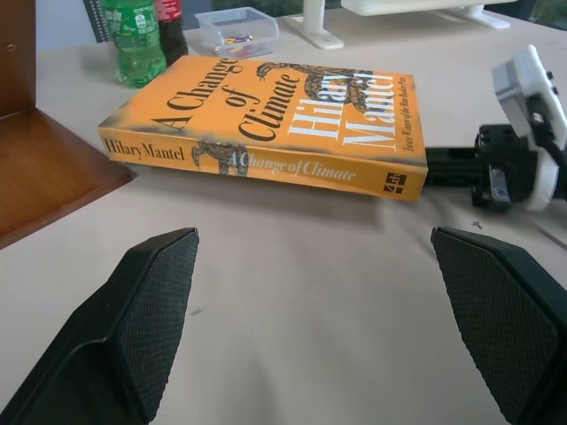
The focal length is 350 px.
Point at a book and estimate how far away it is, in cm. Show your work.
Position in the image: (339, 128)
Edges: (130, 100), (422, 139)
Span in pixels = √((422 − 130)² + (139 − 100)²) = 295 px
Actual span ≈ 23.9 cm
Distance from the camera = focal length × actual span ÷ span in pixels = 350 × 23.9 ÷ 295 = 28.4 cm
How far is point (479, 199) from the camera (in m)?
0.27
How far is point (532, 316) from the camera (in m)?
0.06
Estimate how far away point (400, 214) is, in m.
0.28
